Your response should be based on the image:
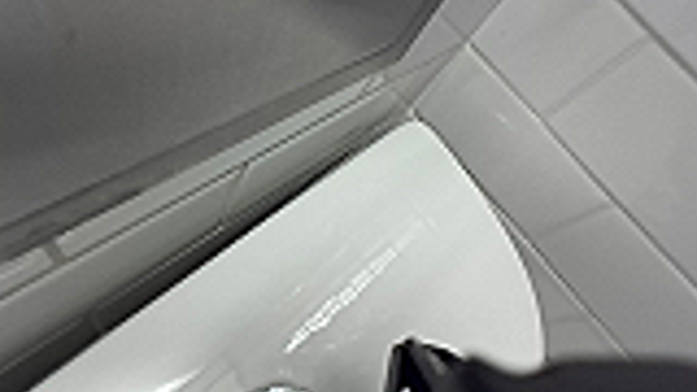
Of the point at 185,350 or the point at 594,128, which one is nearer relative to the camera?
the point at 185,350

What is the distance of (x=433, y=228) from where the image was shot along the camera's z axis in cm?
27.7

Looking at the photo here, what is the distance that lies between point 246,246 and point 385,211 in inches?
3.87

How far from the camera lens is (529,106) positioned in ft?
1.023

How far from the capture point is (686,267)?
0.281 m

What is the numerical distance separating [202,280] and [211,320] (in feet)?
0.070

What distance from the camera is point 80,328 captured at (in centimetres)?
21.0

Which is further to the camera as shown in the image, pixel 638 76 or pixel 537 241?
pixel 537 241

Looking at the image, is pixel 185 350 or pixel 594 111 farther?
pixel 594 111

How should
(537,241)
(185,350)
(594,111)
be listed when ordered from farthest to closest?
(537,241) → (594,111) → (185,350)

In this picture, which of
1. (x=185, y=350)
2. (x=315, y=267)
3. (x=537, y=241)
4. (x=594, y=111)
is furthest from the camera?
(x=537, y=241)

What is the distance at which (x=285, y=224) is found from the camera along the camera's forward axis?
23.6 cm

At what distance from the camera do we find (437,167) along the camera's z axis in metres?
0.307

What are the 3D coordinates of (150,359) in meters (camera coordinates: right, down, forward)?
(-0.091, 0.075, 0.174)

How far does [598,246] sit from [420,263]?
16.4 centimetres

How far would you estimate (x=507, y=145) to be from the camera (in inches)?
13.18

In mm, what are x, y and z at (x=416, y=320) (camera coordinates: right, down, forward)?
(42, 77, 240)

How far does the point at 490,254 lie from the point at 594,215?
9.7cm

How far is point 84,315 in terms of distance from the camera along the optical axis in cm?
20.1

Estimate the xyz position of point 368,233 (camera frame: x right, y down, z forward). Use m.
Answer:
(0.013, 0.025, 0.258)

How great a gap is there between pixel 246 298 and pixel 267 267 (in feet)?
0.069

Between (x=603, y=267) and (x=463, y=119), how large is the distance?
0.168m

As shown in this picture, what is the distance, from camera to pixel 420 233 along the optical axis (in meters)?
0.272
